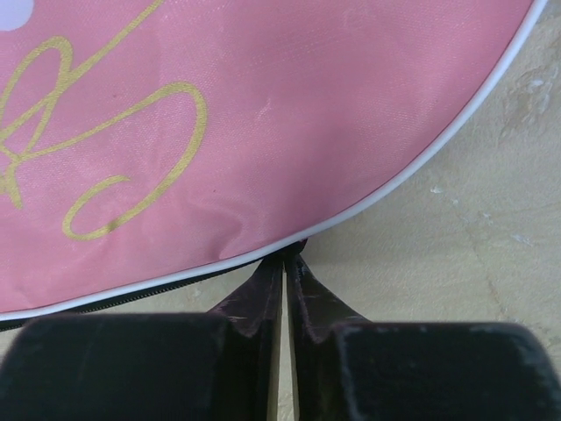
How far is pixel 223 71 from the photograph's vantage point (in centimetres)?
12.2

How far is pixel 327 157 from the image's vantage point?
4.99 inches

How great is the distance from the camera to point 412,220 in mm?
143

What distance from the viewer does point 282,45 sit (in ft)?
0.379

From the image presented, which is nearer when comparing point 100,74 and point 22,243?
point 100,74

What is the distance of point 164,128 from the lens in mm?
133

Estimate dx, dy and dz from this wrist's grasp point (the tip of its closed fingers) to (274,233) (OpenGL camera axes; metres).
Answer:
(-0.003, 0.011, 0.016)

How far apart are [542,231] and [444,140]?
0.064 meters

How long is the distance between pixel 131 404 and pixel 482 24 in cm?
13.2

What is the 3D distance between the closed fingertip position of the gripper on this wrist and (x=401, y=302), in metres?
0.060

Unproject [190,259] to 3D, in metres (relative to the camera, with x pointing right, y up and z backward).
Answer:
(-0.040, -0.018, -0.144)

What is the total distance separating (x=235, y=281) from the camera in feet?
0.525

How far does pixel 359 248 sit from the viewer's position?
150mm

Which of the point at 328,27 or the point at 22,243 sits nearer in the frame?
the point at 328,27

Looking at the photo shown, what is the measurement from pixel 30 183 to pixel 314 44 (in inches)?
5.13

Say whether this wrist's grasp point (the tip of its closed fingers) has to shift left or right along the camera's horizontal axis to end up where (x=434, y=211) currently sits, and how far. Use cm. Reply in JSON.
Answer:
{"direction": "right", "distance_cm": 6.1}

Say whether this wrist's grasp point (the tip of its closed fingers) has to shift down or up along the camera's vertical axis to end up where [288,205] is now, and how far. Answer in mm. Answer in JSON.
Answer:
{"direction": "up", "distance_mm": 22}

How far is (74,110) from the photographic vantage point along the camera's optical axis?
13.3 centimetres

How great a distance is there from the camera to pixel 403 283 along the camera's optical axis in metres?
0.156

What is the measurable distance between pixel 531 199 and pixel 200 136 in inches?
5.24

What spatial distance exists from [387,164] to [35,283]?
0.534 feet

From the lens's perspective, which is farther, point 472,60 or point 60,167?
point 60,167

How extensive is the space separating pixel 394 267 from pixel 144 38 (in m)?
0.134

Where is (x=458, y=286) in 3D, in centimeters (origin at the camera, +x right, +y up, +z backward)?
(7.8, -3.2, -15.5)

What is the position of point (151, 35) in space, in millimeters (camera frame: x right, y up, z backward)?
(-47, 63, -119)
